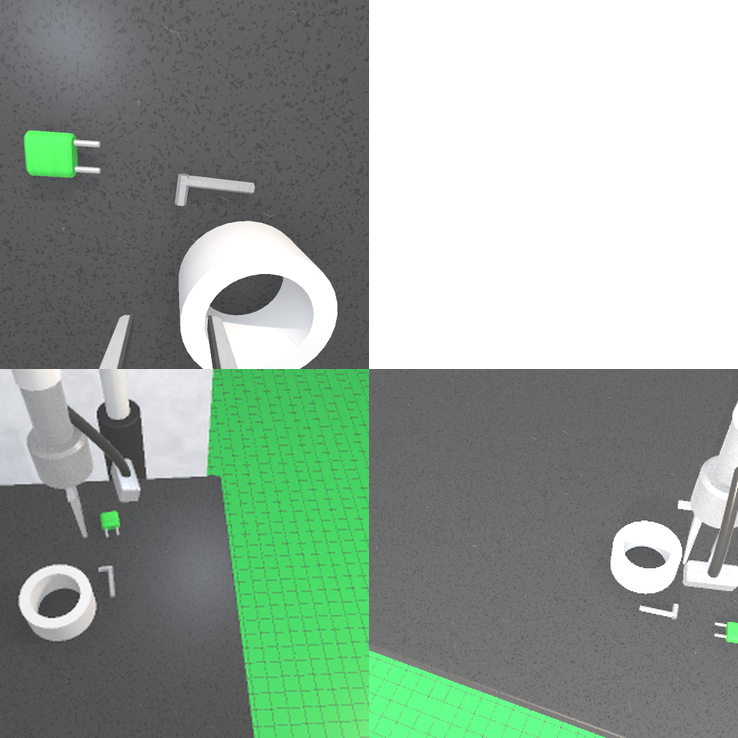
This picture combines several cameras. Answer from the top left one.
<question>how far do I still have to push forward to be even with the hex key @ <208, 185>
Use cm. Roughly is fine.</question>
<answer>11 cm</answer>
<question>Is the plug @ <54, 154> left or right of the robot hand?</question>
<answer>Left</answer>
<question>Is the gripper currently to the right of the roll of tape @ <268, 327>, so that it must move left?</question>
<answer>No</answer>
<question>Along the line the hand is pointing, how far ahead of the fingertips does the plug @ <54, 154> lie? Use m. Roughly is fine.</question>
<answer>0.10 m</answer>
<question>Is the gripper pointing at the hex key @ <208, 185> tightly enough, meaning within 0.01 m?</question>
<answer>No</answer>
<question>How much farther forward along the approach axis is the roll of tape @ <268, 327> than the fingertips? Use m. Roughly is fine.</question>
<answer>0.10 m</answer>
